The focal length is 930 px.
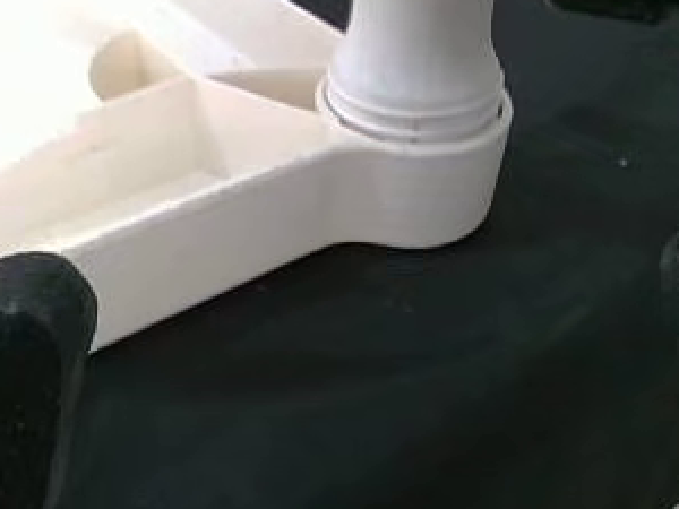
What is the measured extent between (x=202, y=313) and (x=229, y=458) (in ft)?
0.151

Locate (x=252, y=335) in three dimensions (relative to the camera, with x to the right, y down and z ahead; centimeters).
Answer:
(-2.4, 2.2, 25.0)

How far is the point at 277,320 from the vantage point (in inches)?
10.01

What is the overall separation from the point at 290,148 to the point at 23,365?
187mm

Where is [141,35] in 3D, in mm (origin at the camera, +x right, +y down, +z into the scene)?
(-67, -74, 303)

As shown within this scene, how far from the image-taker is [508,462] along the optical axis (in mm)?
250

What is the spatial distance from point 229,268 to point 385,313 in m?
0.045

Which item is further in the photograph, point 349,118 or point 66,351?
point 349,118

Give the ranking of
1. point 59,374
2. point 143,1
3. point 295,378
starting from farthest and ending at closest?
point 143,1 → point 295,378 → point 59,374

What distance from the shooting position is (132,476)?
0.708 feet

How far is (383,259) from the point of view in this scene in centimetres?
27.3

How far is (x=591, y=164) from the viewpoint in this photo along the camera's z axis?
1.043ft

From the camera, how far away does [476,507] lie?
246 mm

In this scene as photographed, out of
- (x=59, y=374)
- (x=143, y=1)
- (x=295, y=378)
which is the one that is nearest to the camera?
(x=59, y=374)

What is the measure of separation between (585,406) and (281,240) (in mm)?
96

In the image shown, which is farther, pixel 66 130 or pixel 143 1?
pixel 143 1

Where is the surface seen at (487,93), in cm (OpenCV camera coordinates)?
(4.1, -4.5, 25.7)

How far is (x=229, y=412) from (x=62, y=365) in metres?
0.145

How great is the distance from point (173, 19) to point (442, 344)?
0.183 meters

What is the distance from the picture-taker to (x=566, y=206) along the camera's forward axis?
11.82 inches

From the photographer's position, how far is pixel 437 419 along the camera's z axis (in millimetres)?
241

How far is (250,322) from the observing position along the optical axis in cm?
25.3

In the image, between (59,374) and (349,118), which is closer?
(59,374)
